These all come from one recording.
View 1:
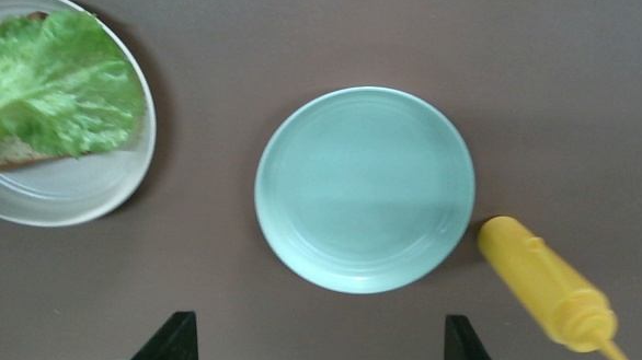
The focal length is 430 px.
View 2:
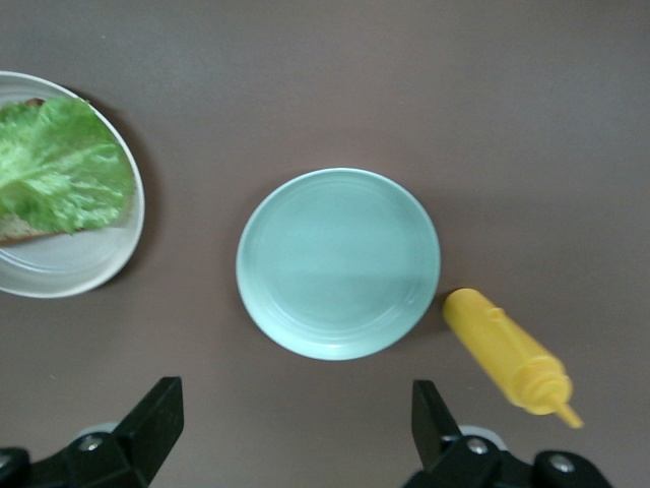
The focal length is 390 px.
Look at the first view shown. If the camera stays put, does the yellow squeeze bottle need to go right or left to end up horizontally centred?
left
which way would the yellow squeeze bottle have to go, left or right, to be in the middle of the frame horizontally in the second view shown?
left
